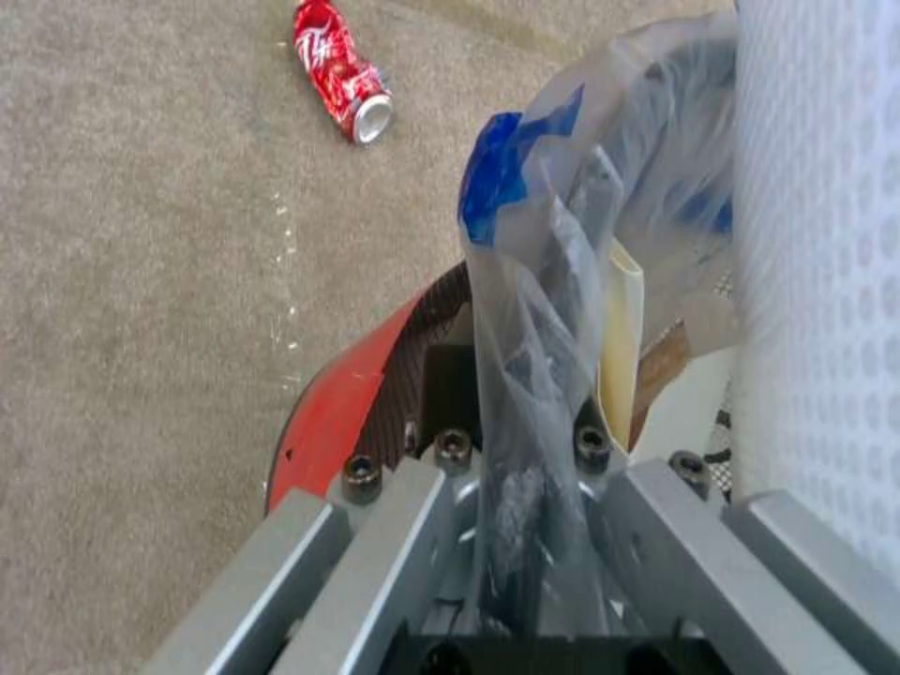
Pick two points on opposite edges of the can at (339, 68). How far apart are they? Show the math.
Real span ≈ 6.1 cm
Opposite edges: (313, 86), (360, 55)
Span in pixels = √((360 - 313)² + (86 - 55)²) = 56 px
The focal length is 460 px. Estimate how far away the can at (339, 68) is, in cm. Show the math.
Depth = focal length × real span / span in pixels = 460 × 6.1 / 56 = 50.1 cm
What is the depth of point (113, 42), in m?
0.459
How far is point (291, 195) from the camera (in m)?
0.490
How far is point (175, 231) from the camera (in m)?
0.432
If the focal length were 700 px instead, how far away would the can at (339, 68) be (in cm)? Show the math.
Depth = focal length × real span / span in pixels = 700 × 6.1 / 56 = 76.2 cm
